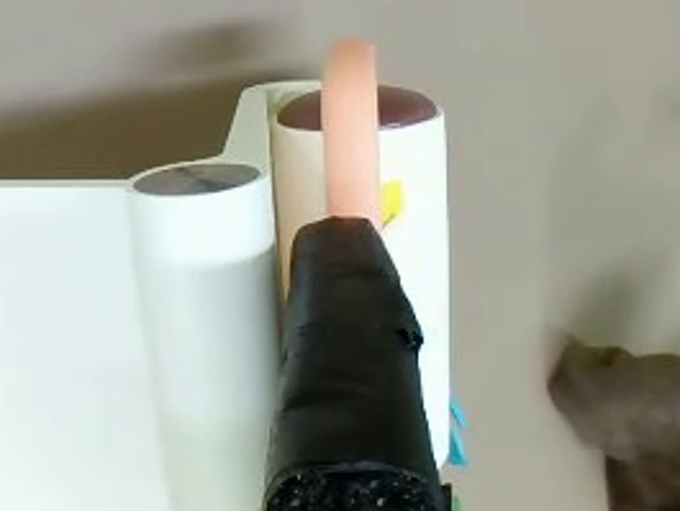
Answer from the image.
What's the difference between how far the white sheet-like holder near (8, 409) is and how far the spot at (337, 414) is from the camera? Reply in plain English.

The white sheet-like holder near (8, 409) is farther from the camera than the spot at (337, 414) by 87 mm.

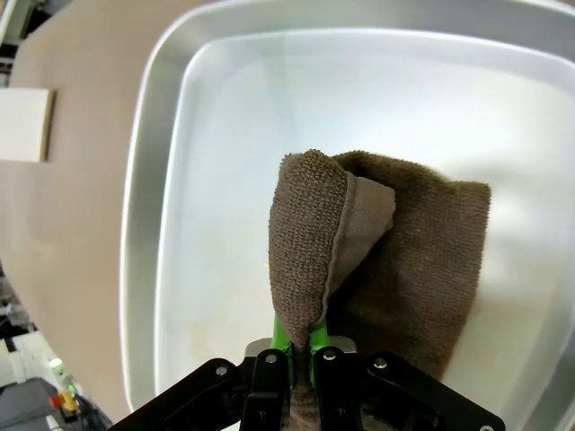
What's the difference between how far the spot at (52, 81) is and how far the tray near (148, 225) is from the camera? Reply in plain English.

The spot at (52, 81) is farther from the camera than the tray near (148, 225) by 149 mm.

